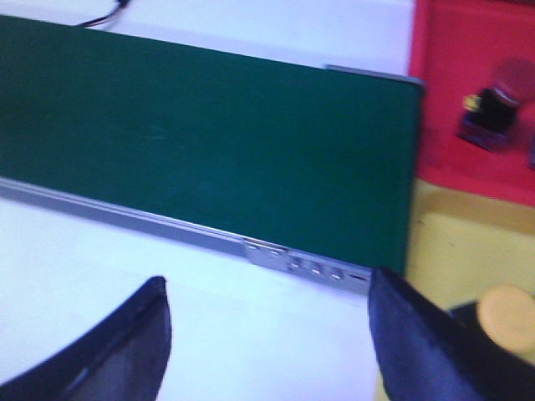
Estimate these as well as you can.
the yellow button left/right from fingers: 0.14 m right
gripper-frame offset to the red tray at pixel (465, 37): 0.19 m right, 0.07 m up, 0.35 m forward
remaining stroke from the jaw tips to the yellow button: 0.11 m
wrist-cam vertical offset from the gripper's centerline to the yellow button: 0.08 m down
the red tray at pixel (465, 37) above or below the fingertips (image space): above
